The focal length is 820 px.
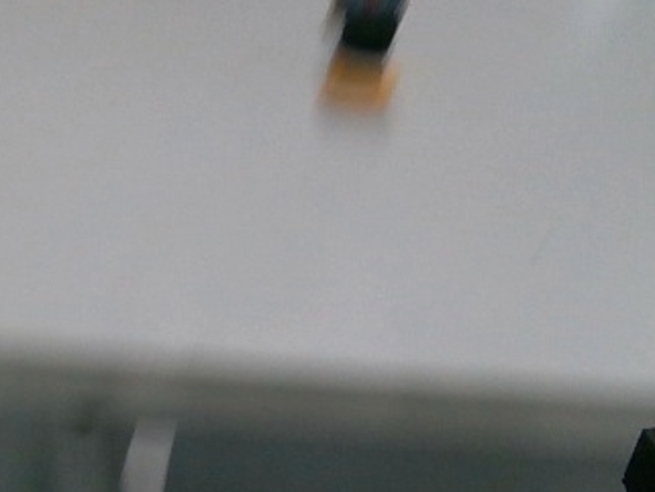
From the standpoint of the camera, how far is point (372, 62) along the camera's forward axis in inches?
15.74

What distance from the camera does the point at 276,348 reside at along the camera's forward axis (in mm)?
247

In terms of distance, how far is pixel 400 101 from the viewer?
1.252 ft

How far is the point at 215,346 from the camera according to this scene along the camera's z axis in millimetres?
245

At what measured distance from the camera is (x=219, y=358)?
0.793 ft

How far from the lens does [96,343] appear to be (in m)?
0.24

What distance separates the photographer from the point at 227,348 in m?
0.24

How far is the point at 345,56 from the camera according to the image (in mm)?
404

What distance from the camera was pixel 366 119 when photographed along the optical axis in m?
0.37
